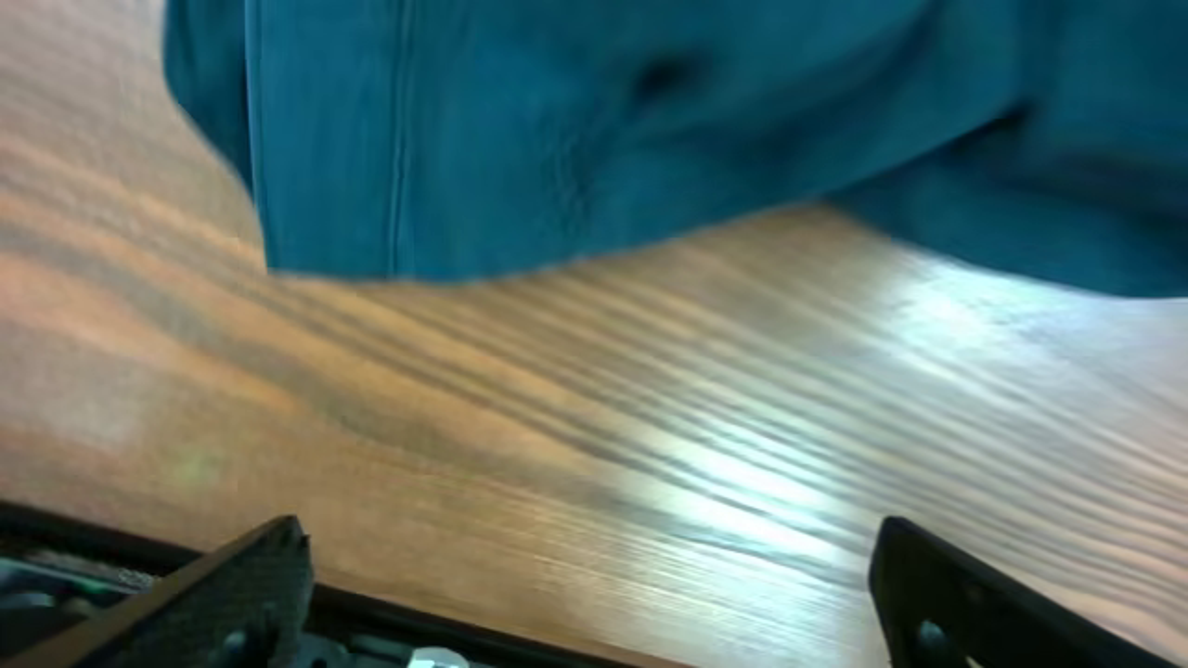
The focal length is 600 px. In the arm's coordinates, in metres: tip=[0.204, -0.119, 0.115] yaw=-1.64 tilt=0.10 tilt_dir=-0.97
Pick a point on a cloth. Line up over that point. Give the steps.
Cloth: pixel (464, 140)
Going straight down, the gripper lands at: (564, 290)
Offset right in the picture ≈ -0.031 m
Offset up in the picture ≈ 0.052 m
Picture right, in the arm's axes = (cos(yaw), sin(yaw)) = (cos(-1.64), sin(-1.64)) = (-0.069, -0.998)
Picture up, in the arm's axes = (-sin(yaw), cos(yaw)) = (0.998, -0.069)
Move = offset right * picture right + offset up * picture up = -0.031 * (-0.069, -0.998) + 0.052 * (0.998, -0.069) = (0.054, 0.027) m
Target = tip + move = (0.204, -0.119) + (0.054, 0.027) = (0.258, -0.092) m
Distance to move = sqrt(0.054^2 + 0.027^2) = 0.060 m
Lined up before the move (within 0.02 m)? 0.060 >= 0.02, so no
